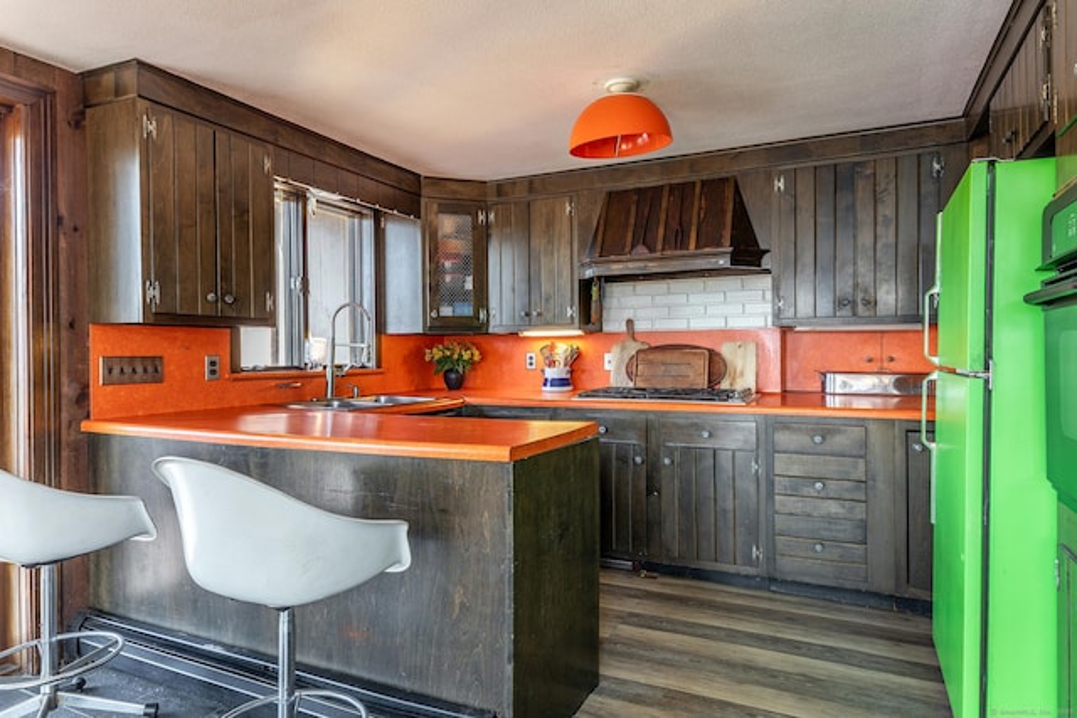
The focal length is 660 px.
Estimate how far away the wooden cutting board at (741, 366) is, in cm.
378.3
